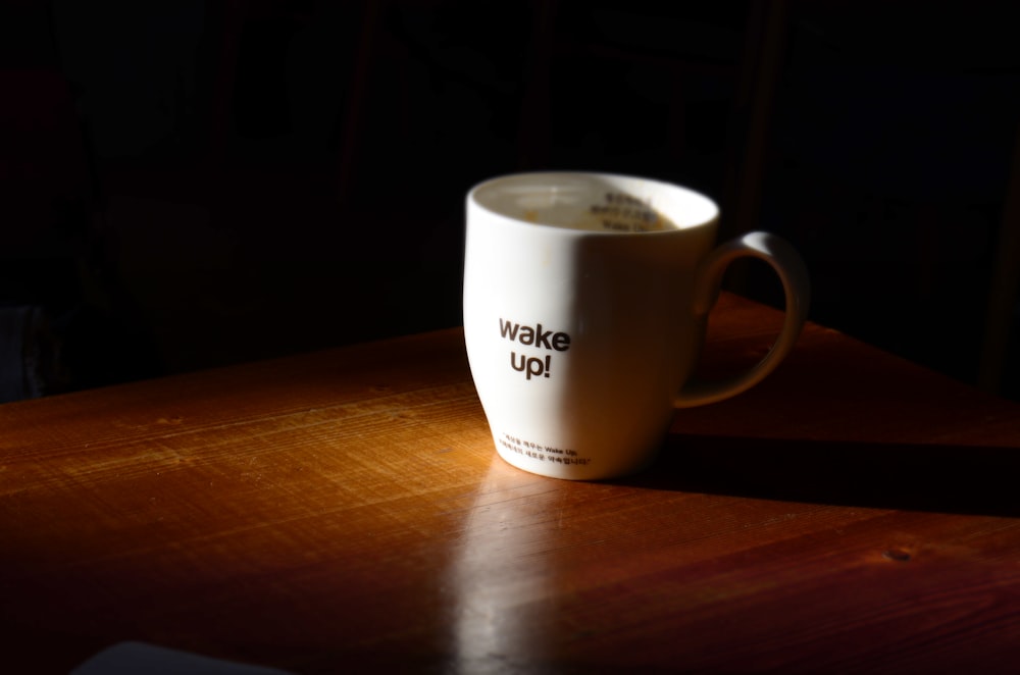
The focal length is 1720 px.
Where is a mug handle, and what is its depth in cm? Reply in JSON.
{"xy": [710, 296], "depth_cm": 61.7}
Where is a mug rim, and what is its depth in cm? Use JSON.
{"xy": [598, 175], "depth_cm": 66.2}
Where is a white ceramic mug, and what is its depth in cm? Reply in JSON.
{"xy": [599, 313], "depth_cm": 59.2}
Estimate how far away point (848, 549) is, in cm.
58.8
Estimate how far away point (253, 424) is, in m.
0.663
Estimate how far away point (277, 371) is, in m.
0.720
